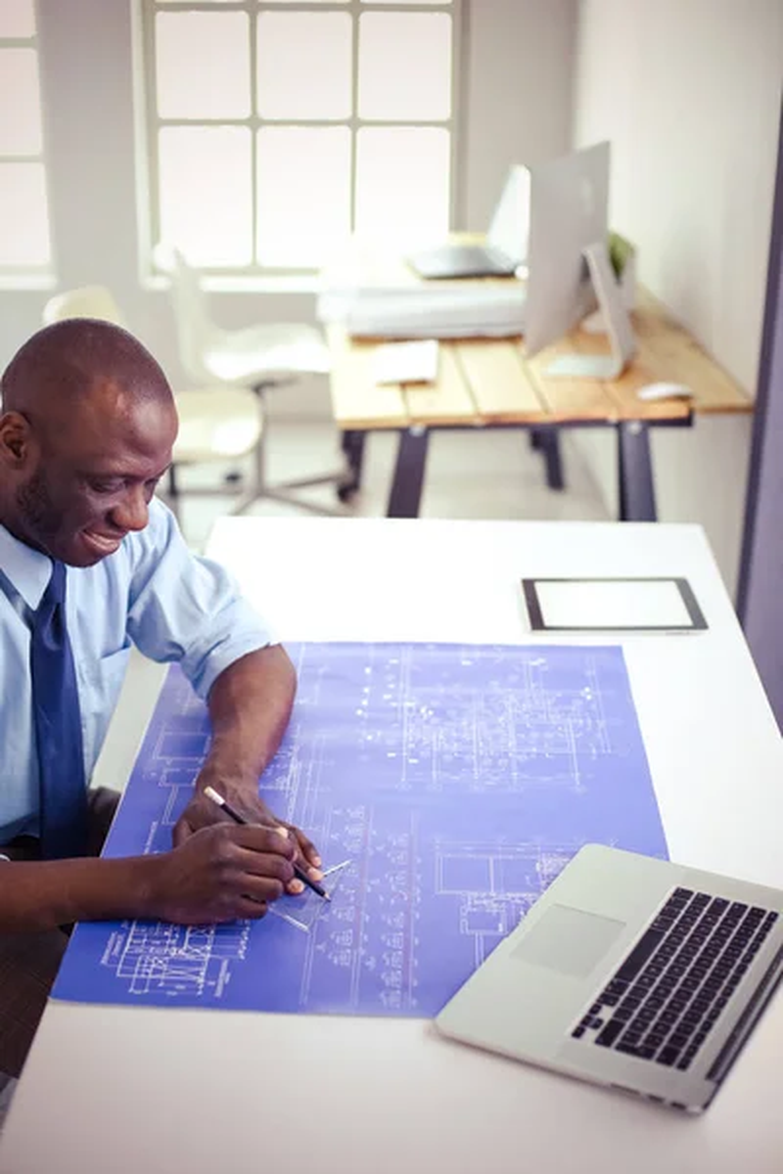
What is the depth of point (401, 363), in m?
3.498
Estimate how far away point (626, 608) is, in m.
2.168
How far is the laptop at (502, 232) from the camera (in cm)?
416.0
